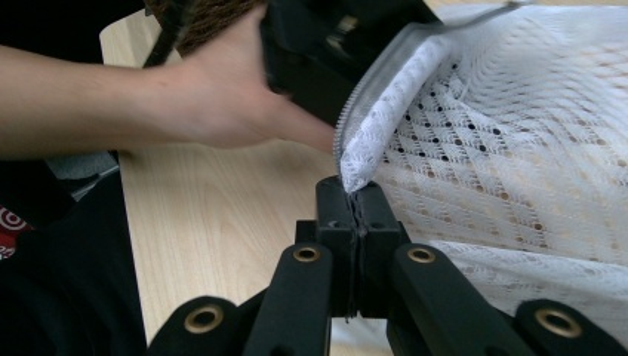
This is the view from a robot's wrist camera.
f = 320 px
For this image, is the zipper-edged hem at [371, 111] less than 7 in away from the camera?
yes
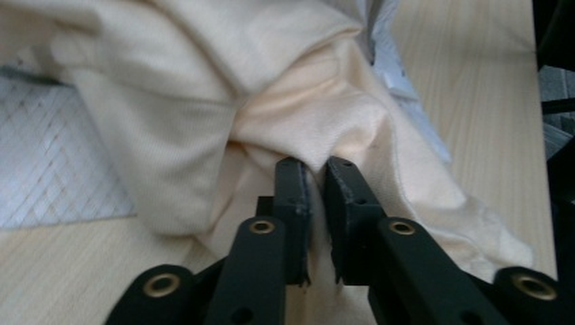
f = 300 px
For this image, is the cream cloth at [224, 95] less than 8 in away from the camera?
yes
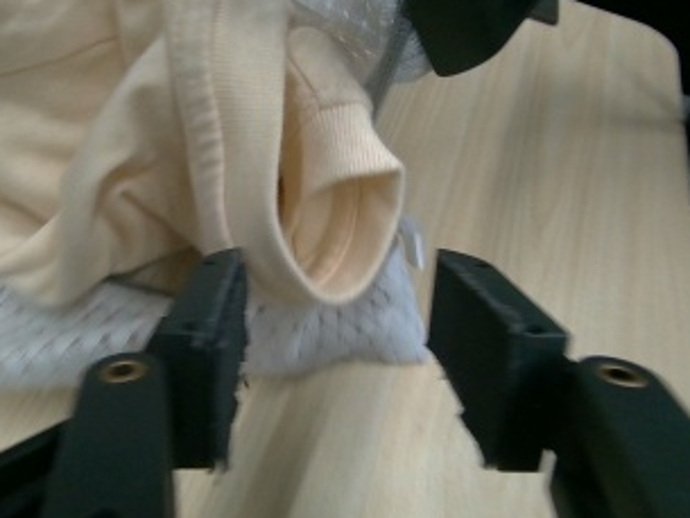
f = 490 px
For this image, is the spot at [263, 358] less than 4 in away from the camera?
no
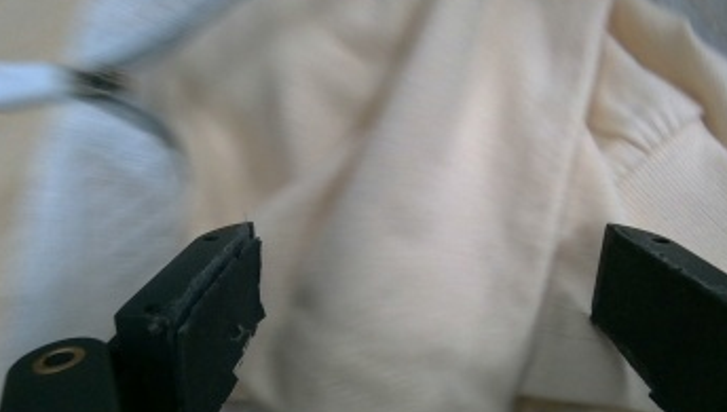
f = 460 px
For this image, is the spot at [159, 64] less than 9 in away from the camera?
yes
